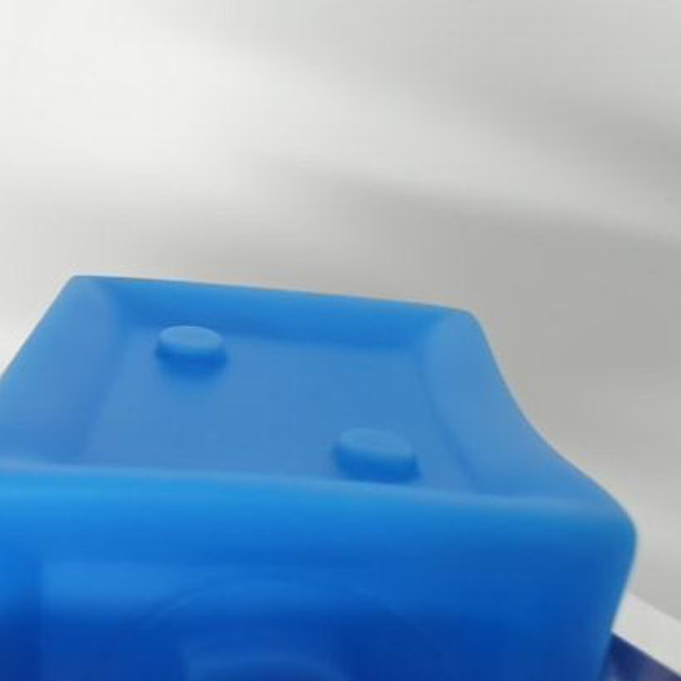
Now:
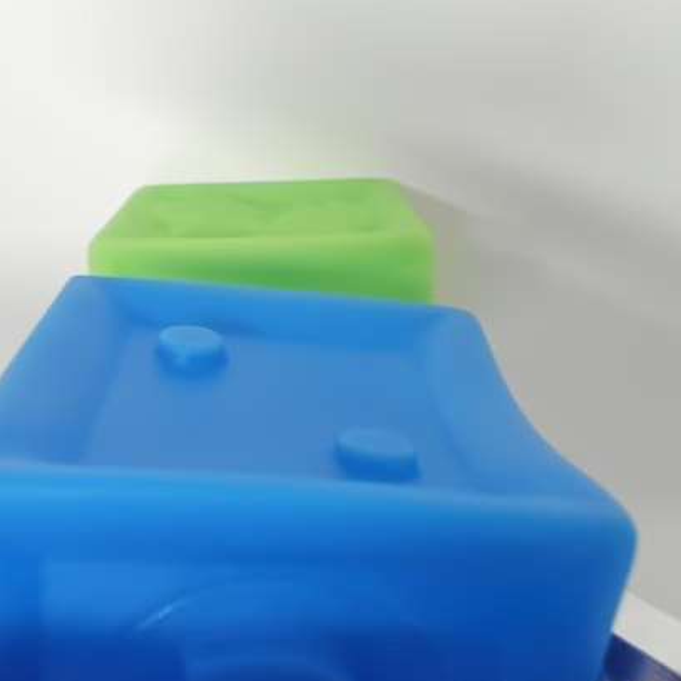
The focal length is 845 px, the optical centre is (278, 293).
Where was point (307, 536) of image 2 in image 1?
moved
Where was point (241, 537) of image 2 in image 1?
moved
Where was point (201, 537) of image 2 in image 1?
moved
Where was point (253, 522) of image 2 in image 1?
moved
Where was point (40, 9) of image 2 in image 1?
out of view
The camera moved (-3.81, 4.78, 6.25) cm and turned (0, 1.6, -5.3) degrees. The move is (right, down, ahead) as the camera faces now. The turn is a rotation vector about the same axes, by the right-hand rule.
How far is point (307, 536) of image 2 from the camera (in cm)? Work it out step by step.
Same point in image 1: it moved, so can't triangulate
Depth ≈ 6.9 cm
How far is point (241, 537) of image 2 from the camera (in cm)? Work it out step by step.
Same point in image 1: it moved, so can't triangulate
Depth ≈ 6.9 cm
